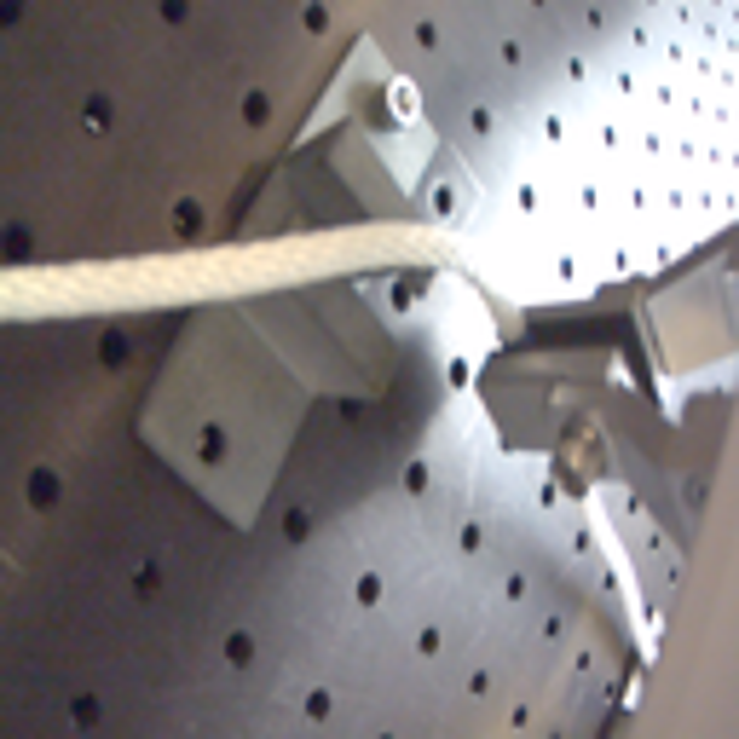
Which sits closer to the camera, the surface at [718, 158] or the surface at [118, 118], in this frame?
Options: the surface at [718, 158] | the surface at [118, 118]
the surface at [118, 118]
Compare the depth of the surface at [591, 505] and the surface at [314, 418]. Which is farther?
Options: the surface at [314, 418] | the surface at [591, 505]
the surface at [591, 505]
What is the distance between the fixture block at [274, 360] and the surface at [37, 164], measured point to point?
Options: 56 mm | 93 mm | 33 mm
56 mm
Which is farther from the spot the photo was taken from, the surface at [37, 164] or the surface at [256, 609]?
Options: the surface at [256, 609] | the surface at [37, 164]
the surface at [256, 609]
